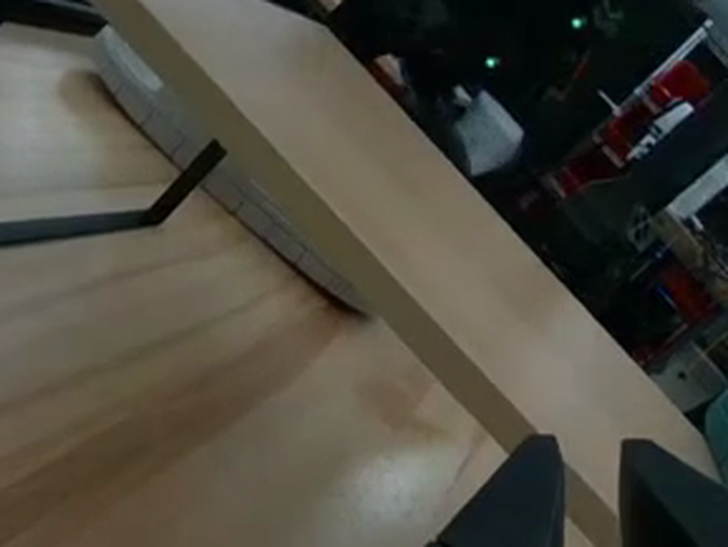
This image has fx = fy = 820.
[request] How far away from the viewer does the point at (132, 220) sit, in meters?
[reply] 0.487 meters
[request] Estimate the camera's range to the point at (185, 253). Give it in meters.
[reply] 0.503 meters
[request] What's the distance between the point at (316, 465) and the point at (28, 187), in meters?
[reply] 0.198 meters
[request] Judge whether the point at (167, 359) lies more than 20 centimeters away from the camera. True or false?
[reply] true
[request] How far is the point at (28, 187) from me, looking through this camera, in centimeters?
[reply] 44.3 centimeters
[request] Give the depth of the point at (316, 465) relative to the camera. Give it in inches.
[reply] 17.1 inches
